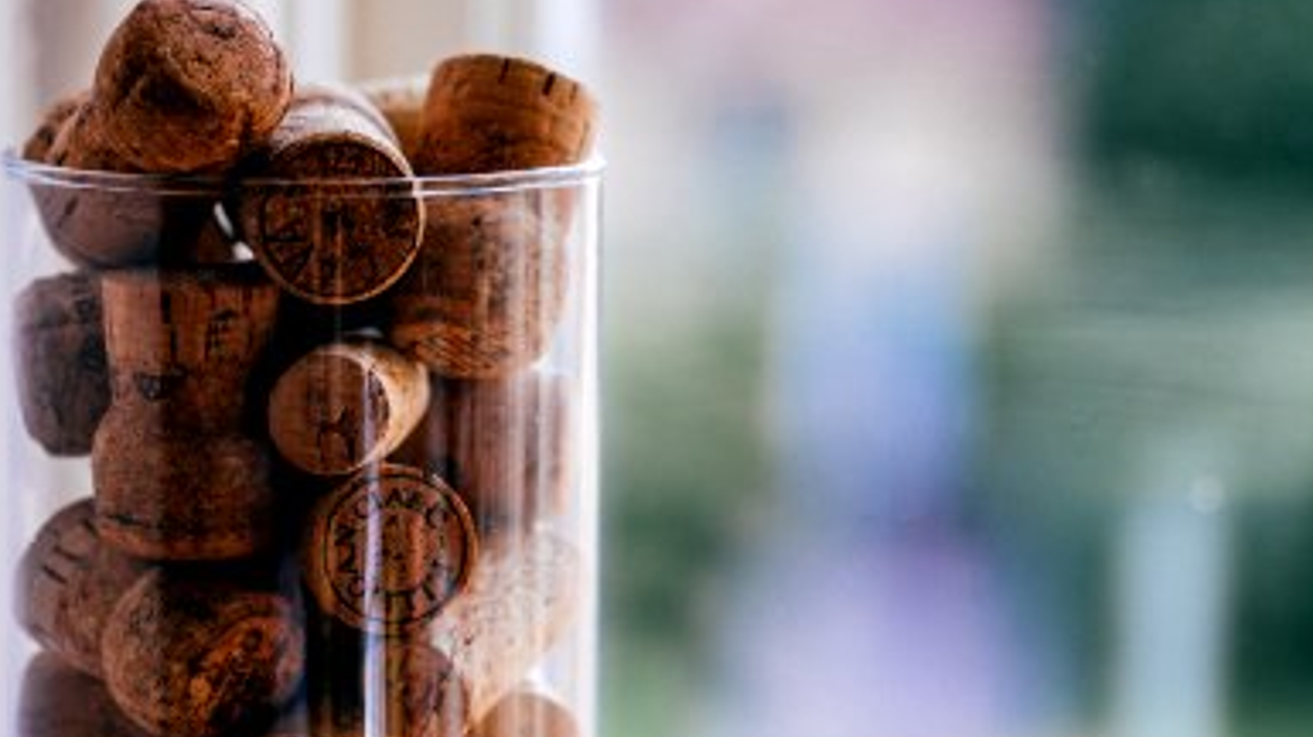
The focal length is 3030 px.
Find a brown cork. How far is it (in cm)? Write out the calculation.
Pixel: (182, 414)
Endpoints: (182, 557), (185, 271)
Span in pixels = √((185 - 182)² + (557 - 271)²) = 286 px
Actual span ≈ 4.7 cm
Distance = focal length × actual span / span in pixels = 3030 × 4.7 / 286 = 49.8 cm
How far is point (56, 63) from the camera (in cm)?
62.2
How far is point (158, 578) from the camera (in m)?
0.498
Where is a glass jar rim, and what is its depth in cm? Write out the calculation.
Pixel: (301, 185)
Endpoints: (8, 172), (595, 179)
Span in pixels = √((595 - 8)² + (179 - 172)²) = 587 px
Actual span ≈ 9.7 cm
Distance = focal length × actual span / span in pixels = 3030 × 9.7 / 587 = 50.1 cm
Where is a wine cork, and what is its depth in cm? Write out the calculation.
Pixel: (332, 199)
Endpoints: (322, 87), (339, 301)
Span in pixels = √((339 - 322)² + (301 - 87)²) = 215 px
Actual span ≈ 3.5 cm
Distance = focal length × actual span / span in pixels = 3030 × 3.5 / 215 = 49.3 cm
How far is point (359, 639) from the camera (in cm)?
50.3
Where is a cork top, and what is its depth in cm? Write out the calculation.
Pixel: (189, 83)
Endpoints: (100, 124), (277, 42)
Span in pixels = √((277 - 100)² + (124 - 42)²) = 195 px
Actual span ≈ 3.1 cm
Distance = focal length × actual span / span in pixels = 3030 × 3.1 / 195 = 48.2 cm
